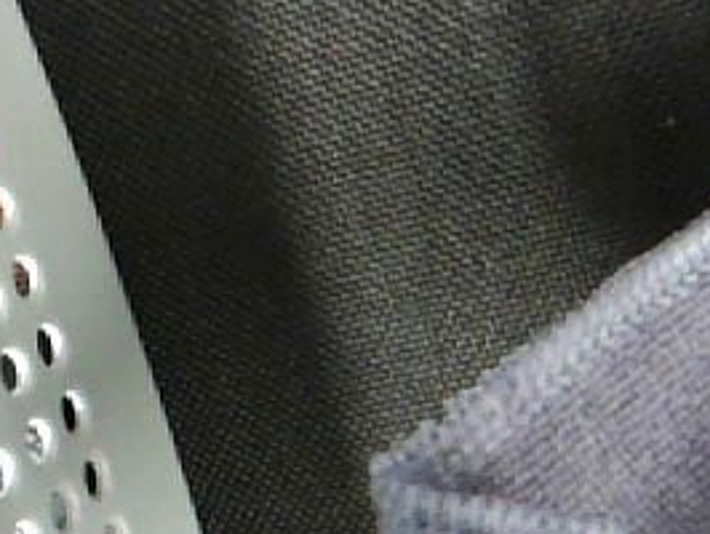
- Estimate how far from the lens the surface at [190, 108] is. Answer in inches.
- 8.2 inches, roughly.
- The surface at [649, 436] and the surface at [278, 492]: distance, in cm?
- roughly 9.3 centimetres
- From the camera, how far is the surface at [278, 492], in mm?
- I'd estimate 223 millimetres.
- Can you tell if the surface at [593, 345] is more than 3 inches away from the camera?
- Yes.
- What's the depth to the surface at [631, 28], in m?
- The depth is 0.187 metres.
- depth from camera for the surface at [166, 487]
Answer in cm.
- About 20.7 centimetres.
